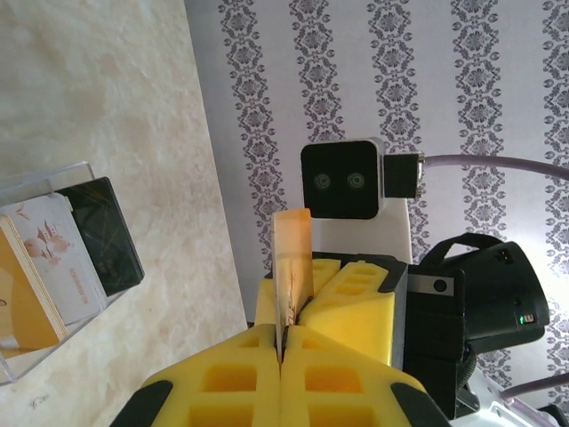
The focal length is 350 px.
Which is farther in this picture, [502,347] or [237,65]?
[237,65]

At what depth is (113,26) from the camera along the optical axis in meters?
0.396

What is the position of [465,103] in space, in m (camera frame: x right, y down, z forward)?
(0.328, -0.198, 0.609)

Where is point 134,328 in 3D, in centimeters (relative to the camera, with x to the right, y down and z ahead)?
(-15.3, 11.9, 37.0)

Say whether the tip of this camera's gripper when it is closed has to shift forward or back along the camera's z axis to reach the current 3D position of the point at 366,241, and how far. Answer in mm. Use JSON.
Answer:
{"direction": "forward", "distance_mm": 95}

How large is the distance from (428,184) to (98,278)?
22.91 inches

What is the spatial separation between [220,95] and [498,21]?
0.497 meters

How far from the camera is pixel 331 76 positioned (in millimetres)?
644

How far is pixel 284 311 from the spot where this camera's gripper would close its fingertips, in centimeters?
0.9

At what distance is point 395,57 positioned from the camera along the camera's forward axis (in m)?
0.617

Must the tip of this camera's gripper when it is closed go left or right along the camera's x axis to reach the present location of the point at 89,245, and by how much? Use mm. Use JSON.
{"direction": "left", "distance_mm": 136}

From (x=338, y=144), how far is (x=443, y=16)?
1.862ft

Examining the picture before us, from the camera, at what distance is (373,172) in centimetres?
17.4

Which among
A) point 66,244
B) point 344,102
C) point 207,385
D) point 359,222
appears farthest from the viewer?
point 344,102

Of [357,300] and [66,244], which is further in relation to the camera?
[66,244]

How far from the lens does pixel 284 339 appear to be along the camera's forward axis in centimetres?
8.2

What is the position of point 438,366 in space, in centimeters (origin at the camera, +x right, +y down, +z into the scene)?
(7.3, 6.8, 15.8)

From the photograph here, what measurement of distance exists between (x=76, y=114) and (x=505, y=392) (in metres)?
0.481

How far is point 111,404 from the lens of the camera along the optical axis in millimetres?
324

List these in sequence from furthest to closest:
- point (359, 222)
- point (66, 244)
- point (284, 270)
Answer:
point (66, 244) > point (359, 222) > point (284, 270)

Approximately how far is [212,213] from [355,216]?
0.451 m

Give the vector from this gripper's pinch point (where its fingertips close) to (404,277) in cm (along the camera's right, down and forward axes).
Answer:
(5.1, -0.9, 5.0)

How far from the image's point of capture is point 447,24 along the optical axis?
1.933 ft

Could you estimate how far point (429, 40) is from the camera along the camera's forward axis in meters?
0.600

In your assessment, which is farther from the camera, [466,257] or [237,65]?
[237,65]

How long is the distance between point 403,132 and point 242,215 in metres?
0.350

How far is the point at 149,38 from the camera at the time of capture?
0.470 metres
